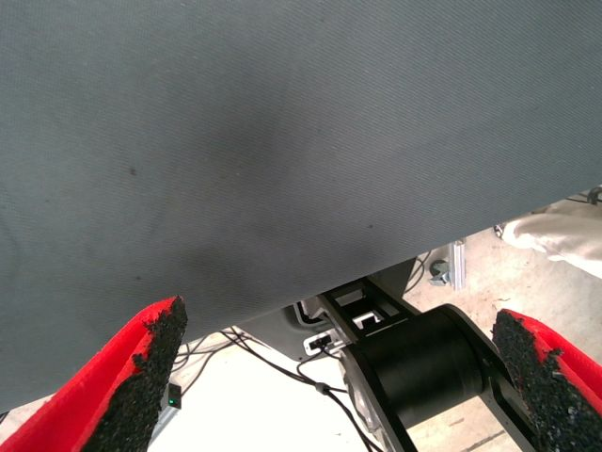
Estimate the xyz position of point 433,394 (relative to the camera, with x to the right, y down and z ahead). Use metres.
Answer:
(0.147, 0.193, 0.426)

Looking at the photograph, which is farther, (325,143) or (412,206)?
(412,206)

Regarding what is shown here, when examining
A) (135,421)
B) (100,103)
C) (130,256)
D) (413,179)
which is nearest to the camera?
(135,421)

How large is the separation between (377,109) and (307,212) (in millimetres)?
52

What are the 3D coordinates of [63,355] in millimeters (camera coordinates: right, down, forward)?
(-103, 53, 153)

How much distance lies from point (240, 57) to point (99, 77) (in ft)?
0.15

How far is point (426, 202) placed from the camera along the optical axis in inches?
6.97

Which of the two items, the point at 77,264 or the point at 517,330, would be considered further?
the point at 77,264

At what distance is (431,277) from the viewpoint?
4.715 feet

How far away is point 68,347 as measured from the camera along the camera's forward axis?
15.2 centimetres

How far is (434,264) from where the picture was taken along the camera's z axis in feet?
4.57

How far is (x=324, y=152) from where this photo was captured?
0.15 meters

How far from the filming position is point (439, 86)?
155 mm

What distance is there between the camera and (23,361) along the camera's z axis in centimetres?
14.9

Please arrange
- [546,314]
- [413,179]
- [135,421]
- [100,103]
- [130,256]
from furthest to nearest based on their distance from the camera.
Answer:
[546,314]
[413,179]
[130,256]
[100,103]
[135,421]

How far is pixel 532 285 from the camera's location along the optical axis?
5.409 ft

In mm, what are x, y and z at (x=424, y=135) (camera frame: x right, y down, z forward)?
(52, -42, 163)

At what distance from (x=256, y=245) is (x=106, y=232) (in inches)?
2.30

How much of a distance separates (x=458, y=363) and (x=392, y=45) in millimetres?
402

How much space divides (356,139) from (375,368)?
0.35 meters

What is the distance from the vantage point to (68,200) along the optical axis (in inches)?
5.14

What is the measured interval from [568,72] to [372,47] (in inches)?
4.09
